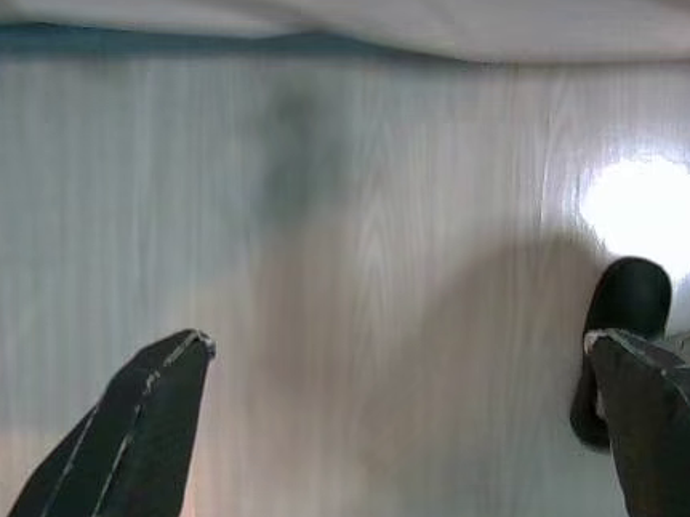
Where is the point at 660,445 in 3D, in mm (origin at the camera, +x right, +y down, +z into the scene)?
(43, 26, 87)

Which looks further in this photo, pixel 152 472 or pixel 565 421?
pixel 565 421

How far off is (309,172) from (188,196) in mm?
152

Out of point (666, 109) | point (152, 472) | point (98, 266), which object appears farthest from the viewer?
point (98, 266)

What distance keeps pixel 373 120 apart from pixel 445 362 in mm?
271

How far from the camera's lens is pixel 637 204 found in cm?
61.6

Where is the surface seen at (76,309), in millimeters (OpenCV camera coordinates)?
(-342, 65, 825)

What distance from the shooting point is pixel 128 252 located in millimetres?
791

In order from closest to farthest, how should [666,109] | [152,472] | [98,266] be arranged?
[152,472] < [666,109] < [98,266]

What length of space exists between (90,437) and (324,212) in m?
0.645

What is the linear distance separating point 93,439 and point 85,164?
776 mm

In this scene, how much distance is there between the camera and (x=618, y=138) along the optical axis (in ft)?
2.033

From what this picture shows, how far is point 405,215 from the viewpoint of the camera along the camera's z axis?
69.8 centimetres

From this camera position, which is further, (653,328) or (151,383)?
(653,328)

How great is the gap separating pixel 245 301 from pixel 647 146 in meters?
0.458

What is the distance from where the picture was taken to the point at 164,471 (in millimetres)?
88

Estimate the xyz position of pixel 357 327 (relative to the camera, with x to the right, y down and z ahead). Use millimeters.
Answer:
(14, 76, 724)

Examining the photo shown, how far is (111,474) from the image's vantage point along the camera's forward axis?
0.073 m

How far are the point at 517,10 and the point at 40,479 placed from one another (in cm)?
34.4

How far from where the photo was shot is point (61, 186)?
803 millimetres

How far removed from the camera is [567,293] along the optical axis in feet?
2.091

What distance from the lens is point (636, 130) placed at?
2.006 feet

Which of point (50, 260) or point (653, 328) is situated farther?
point (50, 260)
